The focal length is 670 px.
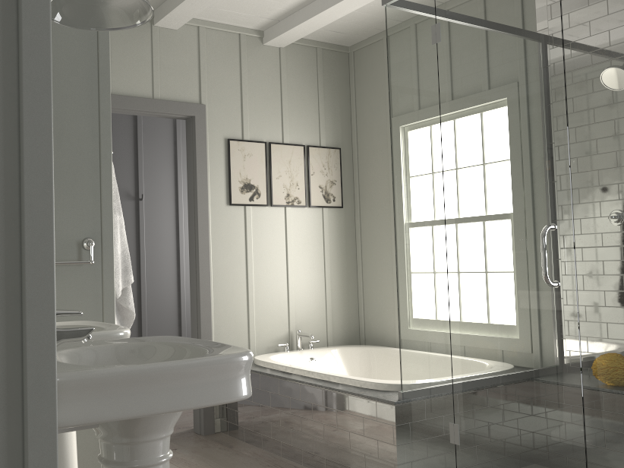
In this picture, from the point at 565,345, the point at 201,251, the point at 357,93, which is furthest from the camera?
the point at 357,93

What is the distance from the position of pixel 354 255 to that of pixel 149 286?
175 cm

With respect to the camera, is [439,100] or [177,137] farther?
[177,137]

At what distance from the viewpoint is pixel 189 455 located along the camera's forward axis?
389 centimetres

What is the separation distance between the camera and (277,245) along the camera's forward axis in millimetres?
4798

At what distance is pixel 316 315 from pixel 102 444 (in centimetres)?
340

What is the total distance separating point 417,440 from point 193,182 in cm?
225

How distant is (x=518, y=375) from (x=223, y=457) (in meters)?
1.91

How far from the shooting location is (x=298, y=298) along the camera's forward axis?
4.88 m

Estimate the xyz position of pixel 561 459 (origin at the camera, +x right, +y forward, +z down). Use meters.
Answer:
(0.89, 2.50, 0.81)

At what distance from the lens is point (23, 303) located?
1.12m

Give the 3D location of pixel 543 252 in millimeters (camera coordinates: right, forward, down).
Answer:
(820, 2472, 66)

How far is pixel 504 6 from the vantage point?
8.82 feet

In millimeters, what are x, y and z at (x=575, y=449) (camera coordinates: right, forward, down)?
(921, 2458, 756)

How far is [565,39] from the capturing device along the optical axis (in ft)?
8.15

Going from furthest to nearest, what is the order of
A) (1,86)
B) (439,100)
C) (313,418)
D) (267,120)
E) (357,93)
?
(357,93) → (267,120) → (313,418) → (439,100) → (1,86)

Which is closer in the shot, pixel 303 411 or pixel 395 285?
pixel 303 411

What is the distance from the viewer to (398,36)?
3152 millimetres

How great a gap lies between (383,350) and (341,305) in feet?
1.78

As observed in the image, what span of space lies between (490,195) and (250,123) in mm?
2363

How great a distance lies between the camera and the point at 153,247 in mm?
5613

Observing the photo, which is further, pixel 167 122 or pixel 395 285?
pixel 167 122

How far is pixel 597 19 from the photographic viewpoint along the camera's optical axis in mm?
2386
